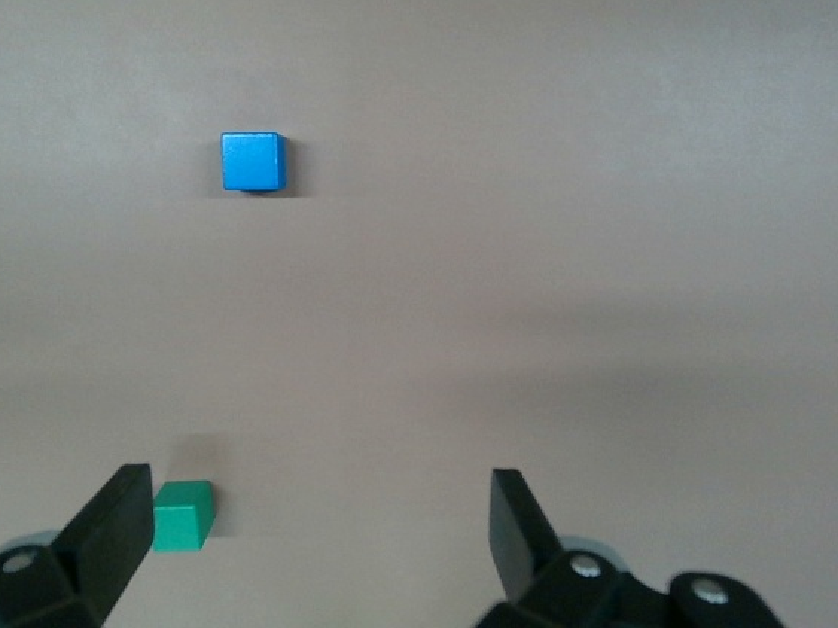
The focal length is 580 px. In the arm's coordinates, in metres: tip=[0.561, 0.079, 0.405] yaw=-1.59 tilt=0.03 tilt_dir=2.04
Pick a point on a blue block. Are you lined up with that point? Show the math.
Blue block: at (253, 155)
Going straight down, the gripper lands at: (360, 279)
Offset right in the picture ≈ -0.092 m
Offset up in the picture ≈ 0.118 m
Picture right, in the arm's axes = (cos(yaw), sin(yaw)) = (cos(-1.59), sin(-1.59)) = (-0.019, -1.000)
Picture up, in the arm's axes = (-sin(yaw), cos(yaw)) = (1.000, -0.019)
Move = offset right × picture right + offset up × picture up = -0.092 × (-0.019, -1.000) + 0.118 × (1.000, -0.019) = (0.120, 0.090) m
Target = tip + move = (0.561, 0.079) + (0.120, 0.090) = (0.681, 0.169) m
Distance to move = √(0.120² + 0.090²) = 0.150 m
Lined up (within 0.02 m)? 0.150 ≥ 0.02, so no
